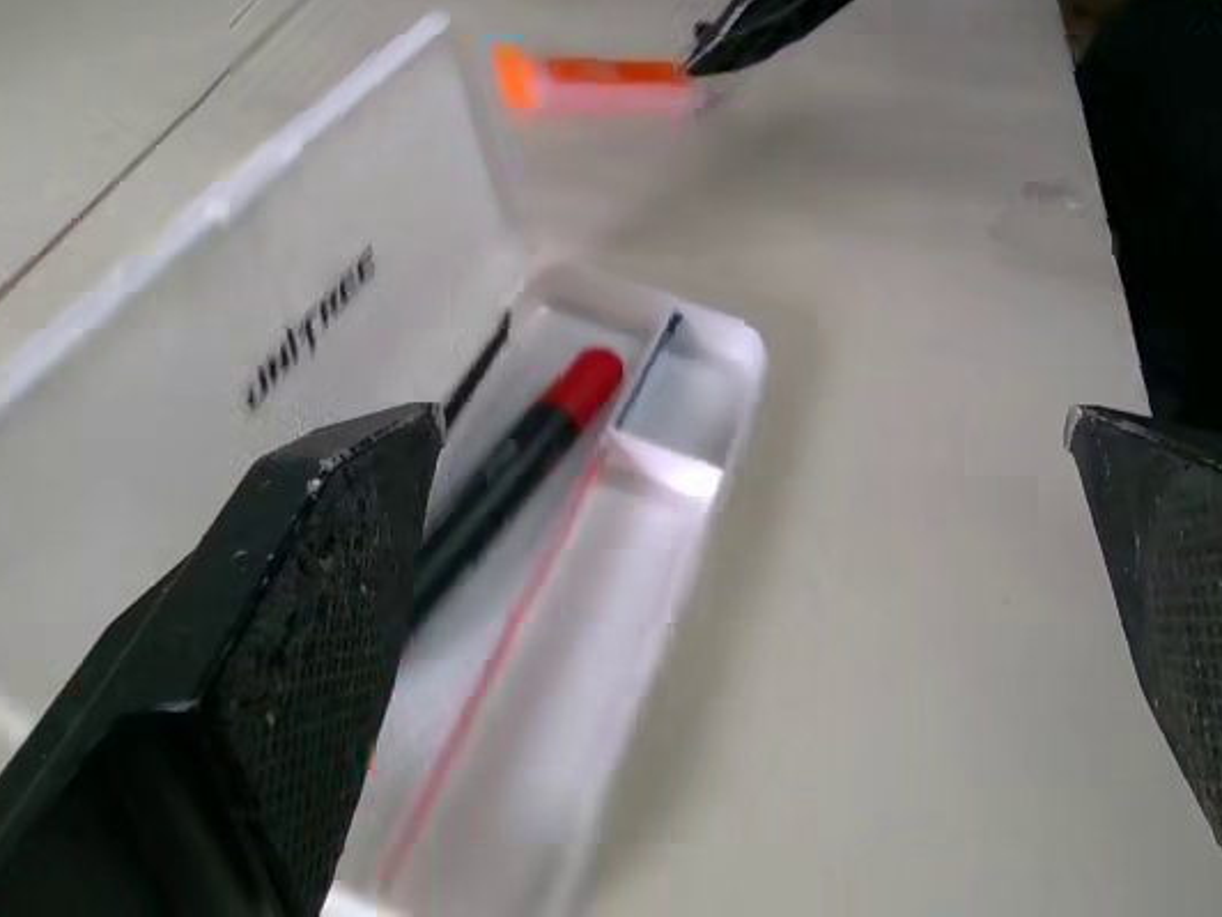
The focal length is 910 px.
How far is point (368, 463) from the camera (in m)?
0.080
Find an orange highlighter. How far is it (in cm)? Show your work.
Pixel: (540, 83)
Edges: (499, 75), (702, 96)
Size in pixels = √((702 − 499)² + (96 − 75)²) = 204 px
True size ≈ 9.4 cm
Distance from the camera = focal length × true size ÷ size in pixels = 910 × 9.4 ÷ 204 = 41.9 cm
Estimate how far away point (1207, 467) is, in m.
0.076
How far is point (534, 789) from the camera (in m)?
0.213
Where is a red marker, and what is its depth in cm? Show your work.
Pixel: (520, 463)
Edges: (482, 464), (524, 500)
Size in pixels = √((524 − 482)² + (500 − 464)²) = 55 px
True size ≈ 1.5 cm
Distance from the camera = focal length × true size ÷ size in pixels = 910 × 1.5 ÷ 55 = 24.8 cm
